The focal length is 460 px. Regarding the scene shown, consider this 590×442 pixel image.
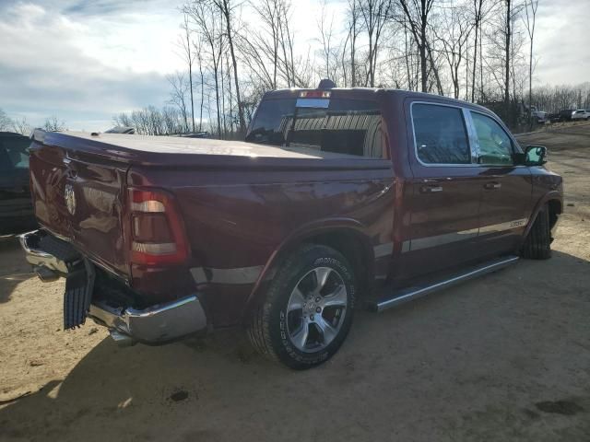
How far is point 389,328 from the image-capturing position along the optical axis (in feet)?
12.5

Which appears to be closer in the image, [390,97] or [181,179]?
[181,179]

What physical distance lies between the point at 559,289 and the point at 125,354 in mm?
4126

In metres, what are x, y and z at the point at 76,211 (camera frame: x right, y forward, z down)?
(-1.33, 2.78, -0.06)

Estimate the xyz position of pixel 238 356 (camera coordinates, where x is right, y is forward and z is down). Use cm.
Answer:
(-41, 333, 99)

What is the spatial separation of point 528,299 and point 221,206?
11.0 ft

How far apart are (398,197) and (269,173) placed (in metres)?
1.22

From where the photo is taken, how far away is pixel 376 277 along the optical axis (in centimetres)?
349

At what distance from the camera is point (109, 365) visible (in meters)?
3.25

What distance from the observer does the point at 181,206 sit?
2297 mm

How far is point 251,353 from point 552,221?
4444 mm

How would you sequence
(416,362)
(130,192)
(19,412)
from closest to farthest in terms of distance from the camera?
(130,192) < (19,412) < (416,362)

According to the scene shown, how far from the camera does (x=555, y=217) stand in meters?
5.78

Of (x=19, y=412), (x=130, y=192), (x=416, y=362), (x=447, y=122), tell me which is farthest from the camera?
(x=447, y=122)

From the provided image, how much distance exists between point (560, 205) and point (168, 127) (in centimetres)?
4452

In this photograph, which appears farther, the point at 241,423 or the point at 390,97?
the point at 390,97

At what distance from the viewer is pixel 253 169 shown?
8.45 ft

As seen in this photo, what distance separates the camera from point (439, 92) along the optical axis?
74.9ft

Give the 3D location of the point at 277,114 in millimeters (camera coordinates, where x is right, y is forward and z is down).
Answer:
(-172, 4383, -1021)

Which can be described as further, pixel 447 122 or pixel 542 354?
pixel 447 122

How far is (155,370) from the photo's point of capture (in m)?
3.17

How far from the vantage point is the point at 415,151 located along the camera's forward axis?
141 inches

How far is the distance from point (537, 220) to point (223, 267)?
4.48 meters
